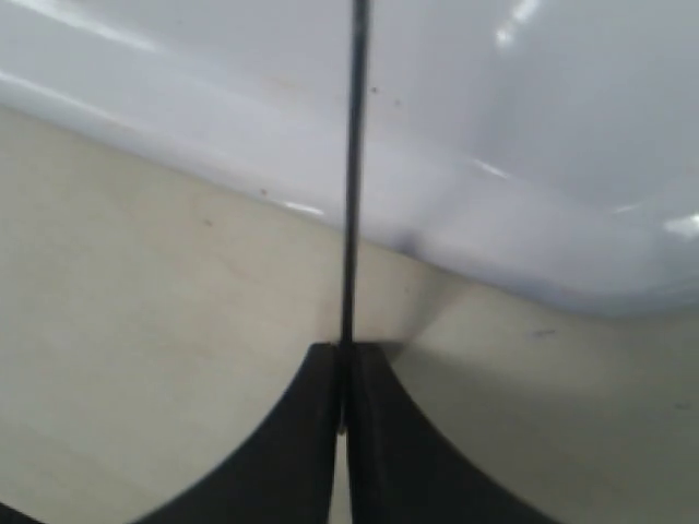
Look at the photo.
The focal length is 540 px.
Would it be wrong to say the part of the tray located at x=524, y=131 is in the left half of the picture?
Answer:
Yes
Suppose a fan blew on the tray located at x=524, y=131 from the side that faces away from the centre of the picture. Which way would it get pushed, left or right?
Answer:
Left
